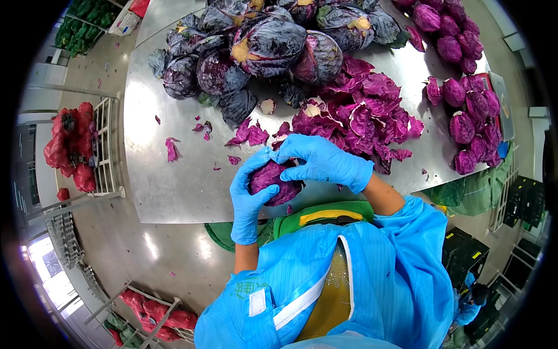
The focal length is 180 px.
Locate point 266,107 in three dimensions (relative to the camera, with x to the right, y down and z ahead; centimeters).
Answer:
(-4.5, -15.8, 42.6)

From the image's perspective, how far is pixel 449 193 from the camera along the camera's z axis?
0.769m

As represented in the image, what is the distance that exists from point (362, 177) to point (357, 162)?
28mm

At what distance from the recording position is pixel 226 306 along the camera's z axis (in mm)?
182

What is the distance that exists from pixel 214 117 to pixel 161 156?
0.728 feet

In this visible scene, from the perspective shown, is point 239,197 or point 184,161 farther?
point 184,161

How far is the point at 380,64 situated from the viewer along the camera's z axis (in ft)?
1.286

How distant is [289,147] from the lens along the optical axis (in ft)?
0.945

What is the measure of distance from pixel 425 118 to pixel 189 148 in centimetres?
70.4

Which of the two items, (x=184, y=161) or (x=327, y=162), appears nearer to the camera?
(x=327, y=162)

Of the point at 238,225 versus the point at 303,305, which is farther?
the point at 238,225

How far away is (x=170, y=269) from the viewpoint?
1.501 metres

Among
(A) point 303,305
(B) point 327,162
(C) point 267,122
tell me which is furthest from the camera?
(C) point 267,122

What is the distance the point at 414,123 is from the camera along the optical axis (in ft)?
1.290

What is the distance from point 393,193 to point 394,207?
0.025m

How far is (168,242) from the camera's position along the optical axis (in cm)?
142.4

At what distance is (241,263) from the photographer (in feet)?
1.147

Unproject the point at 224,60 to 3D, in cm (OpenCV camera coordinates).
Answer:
(-12.4, -22.9, 30.4)

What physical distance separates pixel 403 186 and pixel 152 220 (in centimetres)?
84.2

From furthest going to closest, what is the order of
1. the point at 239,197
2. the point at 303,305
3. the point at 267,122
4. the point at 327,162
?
the point at 267,122
the point at 239,197
the point at 327,162
the point at 303,305

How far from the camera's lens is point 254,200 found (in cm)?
31.4

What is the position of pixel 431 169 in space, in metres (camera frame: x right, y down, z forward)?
(0.460, -0.004, 0.415)

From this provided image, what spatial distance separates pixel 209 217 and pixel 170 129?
292 mm
